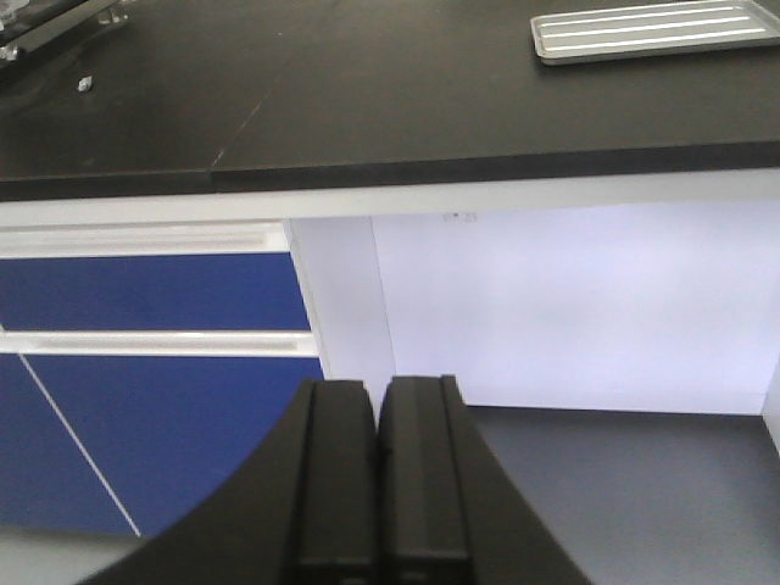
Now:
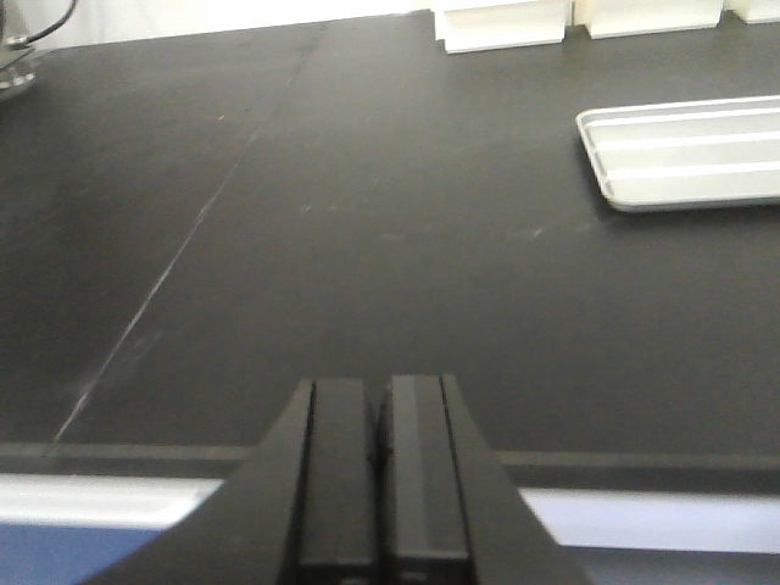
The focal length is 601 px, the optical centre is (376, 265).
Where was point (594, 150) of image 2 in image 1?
[539, 38]
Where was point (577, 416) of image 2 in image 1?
[500, 143]
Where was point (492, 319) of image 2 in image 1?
[461, 114]
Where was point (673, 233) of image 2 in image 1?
[576, 73]
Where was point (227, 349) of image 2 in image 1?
[303, 133]
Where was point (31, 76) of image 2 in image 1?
[125, 16]
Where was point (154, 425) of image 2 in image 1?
[265, 162]
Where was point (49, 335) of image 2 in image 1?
[190, 136]
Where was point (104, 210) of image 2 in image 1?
[206, 83]
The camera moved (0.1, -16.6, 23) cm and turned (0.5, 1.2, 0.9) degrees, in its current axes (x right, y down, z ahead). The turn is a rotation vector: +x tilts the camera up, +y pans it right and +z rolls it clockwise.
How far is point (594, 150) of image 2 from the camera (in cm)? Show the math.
In image 1: (539, 38)
Lens distortion: small
With the camera's turn undone = (539, 38) rotated by (-0.5, -1.2, -0.9) degrees = (522, 43)
Shift in y = 43 − 150 = -107 px
Pixels from centre = 43 − 265 = -222 px
Depth = (focal length × move down − pixels from centre × move ahead) / shift = (601 × (-16.6) − (-222) × 23) / (-107) = (-9976.6 − (-5106)) / (-107) = -4870.6 / (-107) = 45.5 cm
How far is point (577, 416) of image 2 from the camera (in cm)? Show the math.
In image 1: (500, 143)
Lens distortion: small
With the camera's turn undone = (500, 143) rotated by (-0.5, -1.2, -0.9) degrees = (485, 147)
Shift in y = 147 − 416 = -269 px
Pixels from centre = 147 − 265 = -118 px
Depth = (focal length × move down − pixels from centre × move ahead) / shift = (601 × (-16.6) − (-118) × 23) / (-269) = (-9976.6 − (-2714)) / (-269) = -7262.6 / (-269) = 27.0 cm
